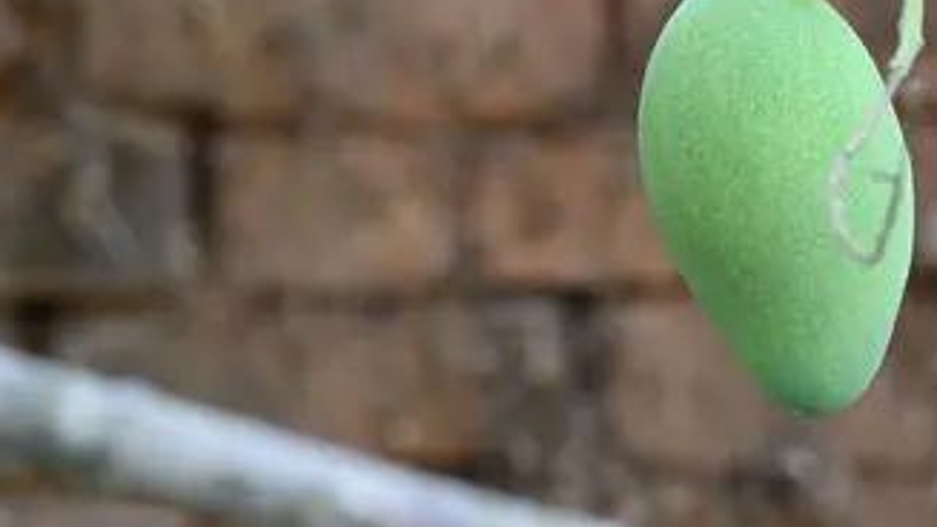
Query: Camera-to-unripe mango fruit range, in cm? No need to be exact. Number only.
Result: 85
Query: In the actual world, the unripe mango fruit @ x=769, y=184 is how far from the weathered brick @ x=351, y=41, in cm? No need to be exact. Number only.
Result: 68
